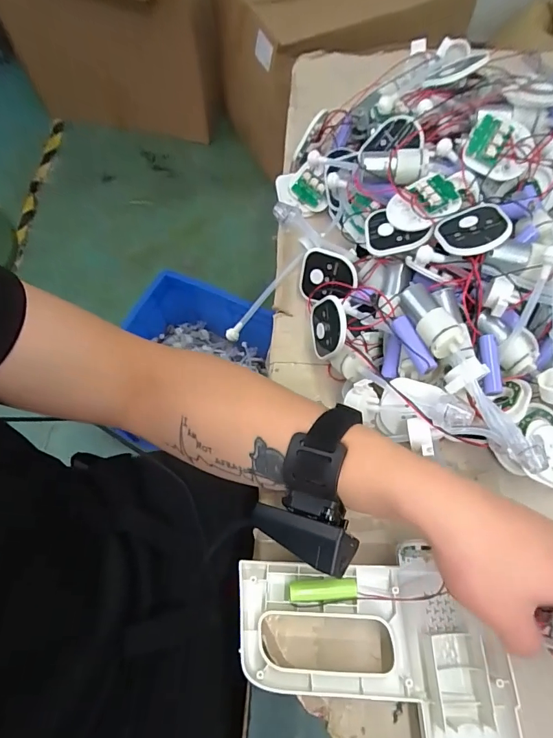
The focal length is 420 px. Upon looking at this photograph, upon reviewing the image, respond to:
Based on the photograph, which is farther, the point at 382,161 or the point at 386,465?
the point at 382,161

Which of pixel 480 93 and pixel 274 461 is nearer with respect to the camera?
pixel 274 461

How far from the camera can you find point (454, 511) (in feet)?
0.69

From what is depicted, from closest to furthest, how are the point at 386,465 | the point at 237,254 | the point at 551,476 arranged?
1. the point at 386,465
2. the point at 551,476
3. the point at 237,254

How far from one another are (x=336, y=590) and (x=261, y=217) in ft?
4.84

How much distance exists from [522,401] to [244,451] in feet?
0.75

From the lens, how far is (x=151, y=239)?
169.4 centimetres

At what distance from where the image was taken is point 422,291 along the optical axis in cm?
34.2

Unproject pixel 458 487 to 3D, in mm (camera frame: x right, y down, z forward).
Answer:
(97, 65, 214)

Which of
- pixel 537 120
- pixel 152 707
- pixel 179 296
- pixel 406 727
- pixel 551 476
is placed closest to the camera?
pixel 406 727

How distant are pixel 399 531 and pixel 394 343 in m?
0.16

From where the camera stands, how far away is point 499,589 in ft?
0.65

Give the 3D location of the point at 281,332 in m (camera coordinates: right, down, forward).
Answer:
(0.005, -0.031, 0.441)

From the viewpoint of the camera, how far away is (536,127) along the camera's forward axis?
420mm

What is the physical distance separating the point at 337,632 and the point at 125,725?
9.21 inches

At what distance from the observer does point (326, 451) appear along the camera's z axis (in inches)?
9.64

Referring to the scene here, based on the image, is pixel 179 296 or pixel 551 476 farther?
pixel 179 296

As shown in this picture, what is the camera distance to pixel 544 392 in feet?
1.05

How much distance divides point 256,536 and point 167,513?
145 millimetres

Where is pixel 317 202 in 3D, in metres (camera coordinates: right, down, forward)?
(0.047, -0.180, 0.518)

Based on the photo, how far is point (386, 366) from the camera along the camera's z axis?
366mm

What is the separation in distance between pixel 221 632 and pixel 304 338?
31.6 centimetres

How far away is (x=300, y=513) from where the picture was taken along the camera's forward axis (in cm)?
25.7
